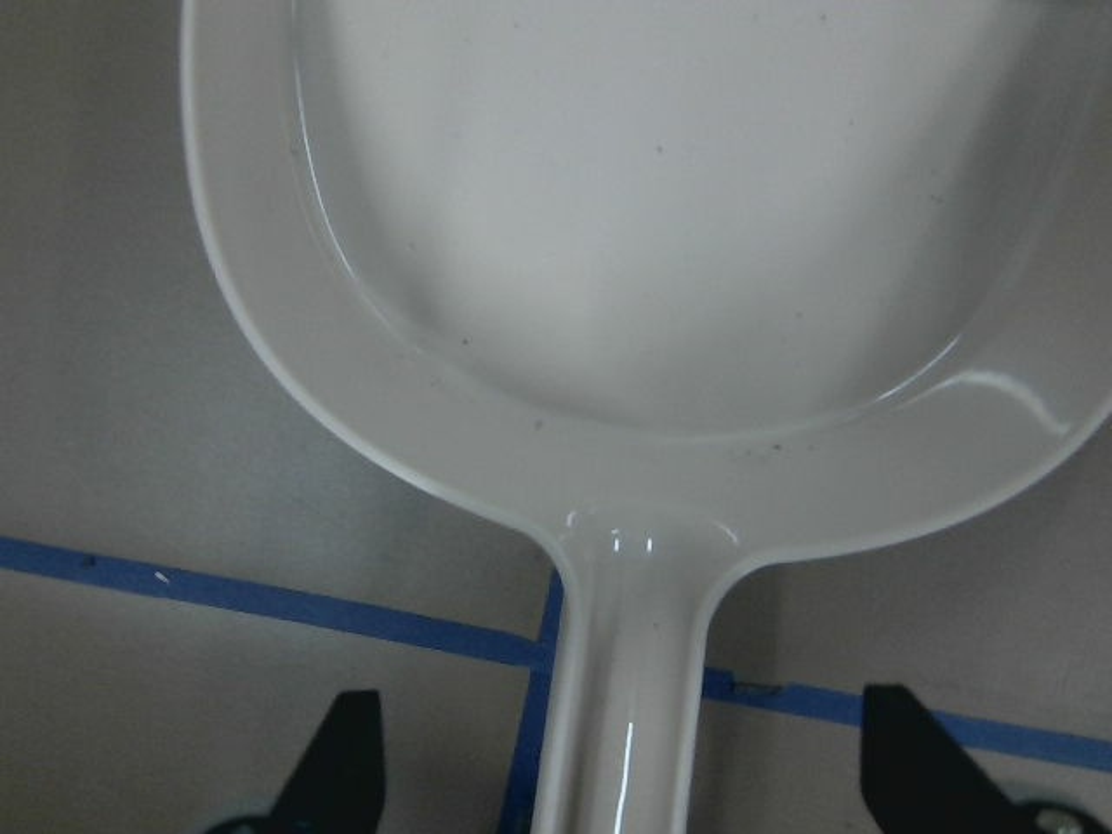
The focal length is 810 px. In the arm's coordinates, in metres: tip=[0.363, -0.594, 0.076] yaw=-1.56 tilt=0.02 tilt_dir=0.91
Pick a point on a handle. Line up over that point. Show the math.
Handle: pixel (643, 574)
Spot straight below the gripper: (618, 698)
Gap right in the image ≈ 0.005 m
Gap up in the image ≈ 0.024 m
Image right, in the arm's axes = (cos(yaw), sin(yaw)) = (cos(-1.56), sin(-1.56)) = (0.011, -1.000)
Image up, in the arm's axes = (-sin(yaw), cos(yaw)) = (1.000, 0.011)
Move = gap right × image right + gap up × image up = 0.005 × (0.011, -1.000) + 0.024 × (1.000, 0.011) = (0.024, -0.005) m
Goal = tip + move = (0.363, -0.594) + (0.024, -0.005) = (0.387, -0.599) m
Distance to move = √(0.024² + (-0.005)²) = 0.025 m
Lined up to begin with (within 0.02 m)? 0.025 ≥ 0.02, so no
